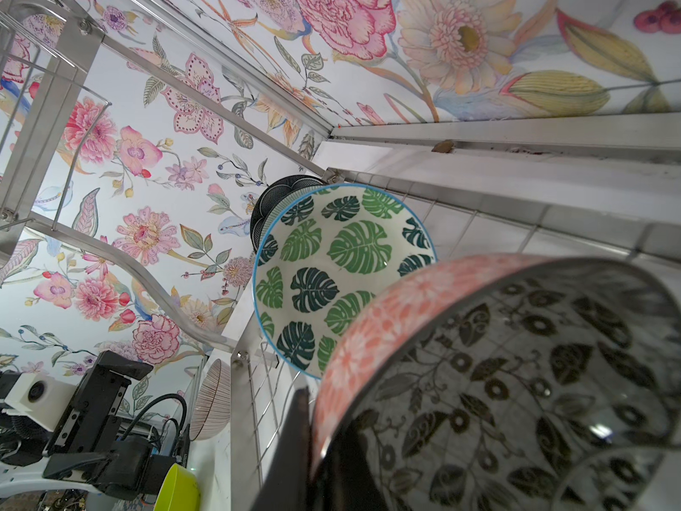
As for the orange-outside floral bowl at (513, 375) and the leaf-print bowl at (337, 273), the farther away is the leaf-print bowl.
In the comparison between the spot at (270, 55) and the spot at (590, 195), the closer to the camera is the spot at (590, 195).
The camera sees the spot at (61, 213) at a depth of sixty-three centimetres.
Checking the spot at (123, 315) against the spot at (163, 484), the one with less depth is the spot at (163, 484).
